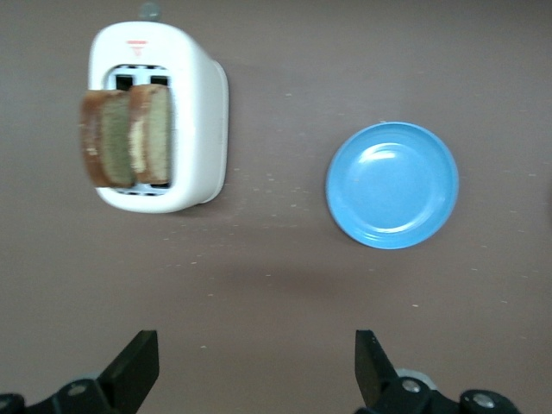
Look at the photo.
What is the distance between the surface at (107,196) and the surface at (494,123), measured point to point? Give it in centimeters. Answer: Roughly 57.2 centimeters
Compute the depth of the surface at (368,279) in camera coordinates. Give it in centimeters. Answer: Roughly 57.0 centimeters
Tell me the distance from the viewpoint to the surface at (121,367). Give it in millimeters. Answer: Roughly 116 millimeters
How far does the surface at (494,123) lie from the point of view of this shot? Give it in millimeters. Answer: Roughly 520 millimeters
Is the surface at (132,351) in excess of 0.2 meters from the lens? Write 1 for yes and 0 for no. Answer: 0
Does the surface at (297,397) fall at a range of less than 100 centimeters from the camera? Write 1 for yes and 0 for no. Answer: 1
